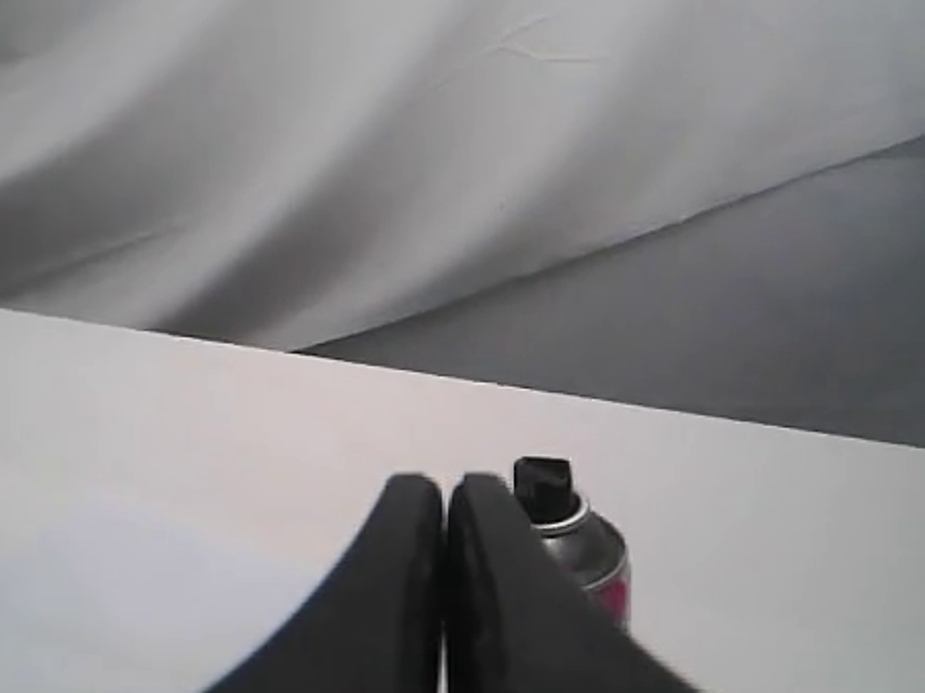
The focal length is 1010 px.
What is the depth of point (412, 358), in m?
1.127
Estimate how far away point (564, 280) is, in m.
1.026
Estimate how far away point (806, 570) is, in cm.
55.1
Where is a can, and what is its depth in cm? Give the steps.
Location: (580, 537)
Edges: (523, 458), (630, 607)
Apparent span = sqrt((630 - 523)^2 + (607 - 458)^2) = 183 px
True span ≈ 6.3 cm
Distance from the camera = focal length * true span / apparent span = 1010 * 6.3 / 183 = 34.8 cm
